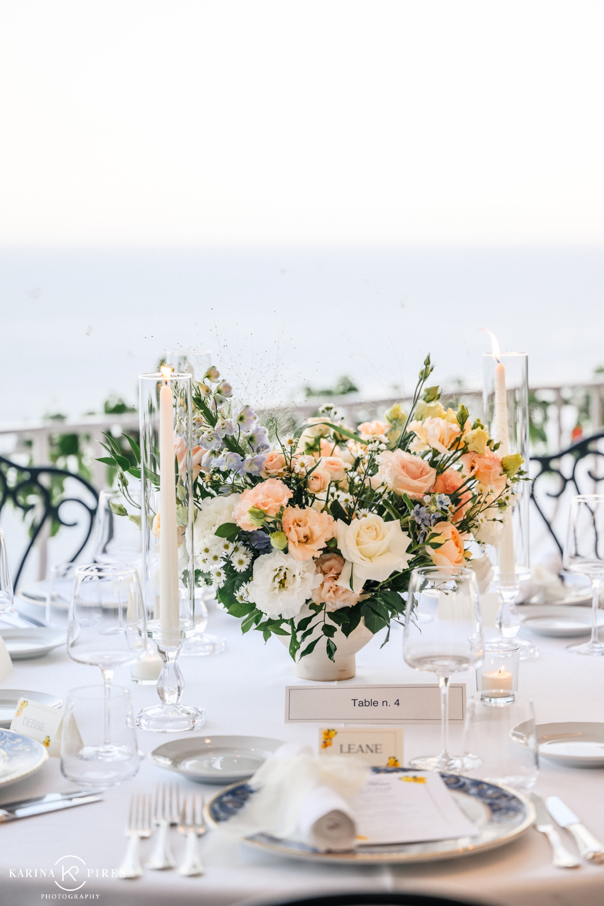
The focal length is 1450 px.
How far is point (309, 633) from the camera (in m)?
1.758
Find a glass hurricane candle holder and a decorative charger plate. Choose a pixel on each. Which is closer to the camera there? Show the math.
Glass hurricane candle holder: pixel (166, 538), depth ≈ 168.2 cm
Decorative charger plate: pixel (466, 792), depth ≈ 139.7 cm
Comparison: 139.7 < 168.2
Closer to the camera: decorative charger plate
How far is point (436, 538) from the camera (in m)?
1.710
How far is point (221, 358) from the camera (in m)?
1.770
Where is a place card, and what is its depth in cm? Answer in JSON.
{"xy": [372, 705], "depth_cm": 164.2}
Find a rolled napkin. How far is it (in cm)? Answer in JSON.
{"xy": [304, 799], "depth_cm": 130.4}
